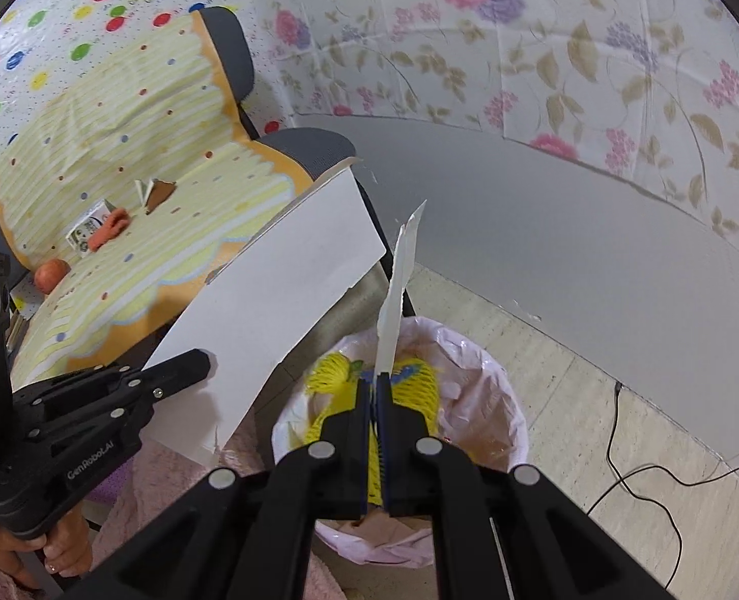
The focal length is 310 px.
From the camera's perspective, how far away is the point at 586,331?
1.688ft

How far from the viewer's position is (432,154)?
55.8cm

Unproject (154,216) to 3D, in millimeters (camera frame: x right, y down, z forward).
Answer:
(-316, -127, 373)

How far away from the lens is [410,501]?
2.50 inches

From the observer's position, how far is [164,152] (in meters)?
0.461

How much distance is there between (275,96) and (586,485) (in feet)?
3.965

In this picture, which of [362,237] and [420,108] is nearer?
[362,237]

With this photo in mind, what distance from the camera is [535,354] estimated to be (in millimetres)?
605

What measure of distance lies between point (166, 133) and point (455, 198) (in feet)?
1.927

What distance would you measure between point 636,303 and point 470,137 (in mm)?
399

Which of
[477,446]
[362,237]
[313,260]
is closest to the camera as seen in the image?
[313,260]

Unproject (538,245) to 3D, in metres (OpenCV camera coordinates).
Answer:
(0.303, -0.100, 0.502)

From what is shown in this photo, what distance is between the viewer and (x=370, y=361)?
38.4 cm

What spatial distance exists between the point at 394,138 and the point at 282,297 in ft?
1.784

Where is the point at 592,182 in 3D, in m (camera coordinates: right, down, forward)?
(0.319, -0.172, 0.343)

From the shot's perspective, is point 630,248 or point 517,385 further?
point 517,385

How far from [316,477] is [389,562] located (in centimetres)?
23.8

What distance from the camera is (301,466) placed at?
6.9 centimetres

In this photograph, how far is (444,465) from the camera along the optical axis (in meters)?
0.069

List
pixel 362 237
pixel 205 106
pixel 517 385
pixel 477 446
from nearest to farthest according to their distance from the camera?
1. pixel 362 237
2. pixel 477 446
3. pixel 205 106
4. pixel 517 385

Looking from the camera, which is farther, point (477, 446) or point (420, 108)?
point (420, 108)

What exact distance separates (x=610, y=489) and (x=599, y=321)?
33.2cm

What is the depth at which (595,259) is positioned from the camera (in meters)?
0.414
